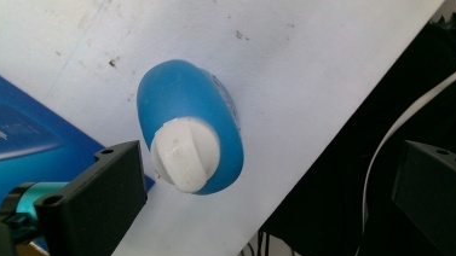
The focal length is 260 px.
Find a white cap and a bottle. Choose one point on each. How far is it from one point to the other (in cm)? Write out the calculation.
White cap: at (186, 155), depth ≈ 11.4 cm
Bottle: at (191, 121), depth ≈ 12.1 cm
Offset in the image plane ≈ 1.5 cm
Depth offset = 12.1 - 11.4 = 0.7 cm
Straight-line distance = sqrt(offset in the image plane^2 + depth offset^2) = sqrt(1.5^2 + 0.7^2) = 1.7 cm
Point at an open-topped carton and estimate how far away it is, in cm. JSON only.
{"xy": [26, 132], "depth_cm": 23.2}
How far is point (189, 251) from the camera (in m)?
0.34
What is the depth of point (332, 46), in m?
0.30
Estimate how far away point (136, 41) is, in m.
0.28
